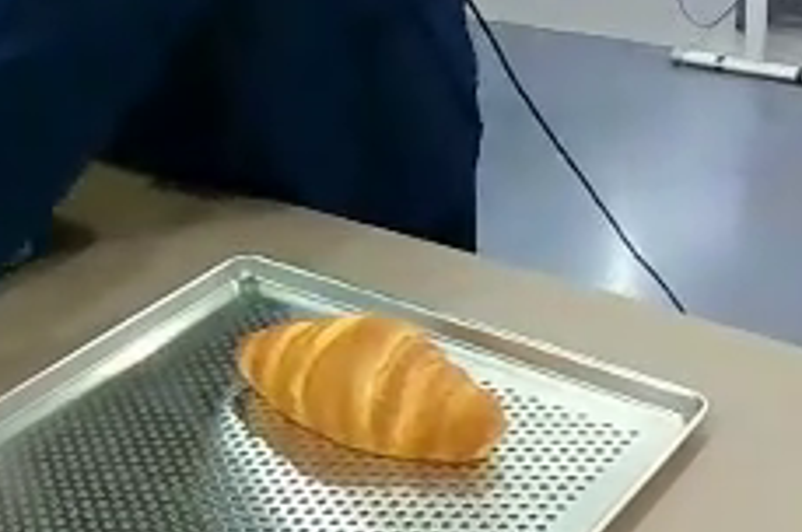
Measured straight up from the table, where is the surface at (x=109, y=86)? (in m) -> 0.161
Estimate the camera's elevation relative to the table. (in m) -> 0.355
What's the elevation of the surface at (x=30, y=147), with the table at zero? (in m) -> 0.144
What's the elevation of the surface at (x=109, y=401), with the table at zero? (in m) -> 0.000
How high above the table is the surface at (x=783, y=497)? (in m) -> 0.000
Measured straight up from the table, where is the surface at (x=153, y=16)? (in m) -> 0.188
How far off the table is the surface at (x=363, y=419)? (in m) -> 0.025
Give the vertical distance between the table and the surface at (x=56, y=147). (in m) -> 0.139
